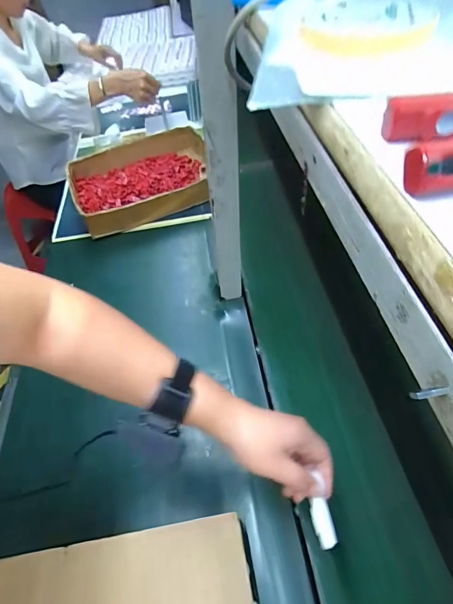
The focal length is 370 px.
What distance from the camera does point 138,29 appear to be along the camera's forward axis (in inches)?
61.62

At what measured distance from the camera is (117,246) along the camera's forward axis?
83.6 cm

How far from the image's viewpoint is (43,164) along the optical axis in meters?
1.270

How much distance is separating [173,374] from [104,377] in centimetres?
6.7

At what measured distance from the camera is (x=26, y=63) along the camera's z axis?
1.132m

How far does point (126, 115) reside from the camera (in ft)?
3.994

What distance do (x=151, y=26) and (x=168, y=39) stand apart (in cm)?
20.8

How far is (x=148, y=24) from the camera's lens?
60.39 inches

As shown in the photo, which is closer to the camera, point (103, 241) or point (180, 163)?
point (103, 241)

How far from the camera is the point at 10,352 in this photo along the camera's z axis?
1.074ft

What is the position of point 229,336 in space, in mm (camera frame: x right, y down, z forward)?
(5, 62, 665)

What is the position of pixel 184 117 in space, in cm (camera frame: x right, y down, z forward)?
(-12.6, -55.7, 110.4)

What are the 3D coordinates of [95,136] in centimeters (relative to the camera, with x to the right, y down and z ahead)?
(-39.4, -50.1, 110.7)

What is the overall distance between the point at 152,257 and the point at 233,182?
35.5 centimetres

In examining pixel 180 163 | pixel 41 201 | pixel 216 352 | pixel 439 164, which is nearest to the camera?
pixel 439 164

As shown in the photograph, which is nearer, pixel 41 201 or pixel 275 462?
pixel 275 462

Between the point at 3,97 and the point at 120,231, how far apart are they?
1.905 ft

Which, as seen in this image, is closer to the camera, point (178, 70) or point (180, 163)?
point (180, 163)

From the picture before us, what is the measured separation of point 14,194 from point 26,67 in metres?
0.457

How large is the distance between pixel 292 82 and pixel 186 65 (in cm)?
126.4

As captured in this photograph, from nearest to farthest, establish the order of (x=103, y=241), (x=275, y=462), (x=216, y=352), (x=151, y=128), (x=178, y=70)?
(x=275, y=462) → (x=216, y=352) → (x=103, y=241) → (x=151, y=128) → (x=178, y=70)

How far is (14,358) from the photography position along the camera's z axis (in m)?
0.333

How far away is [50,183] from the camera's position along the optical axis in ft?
4.304
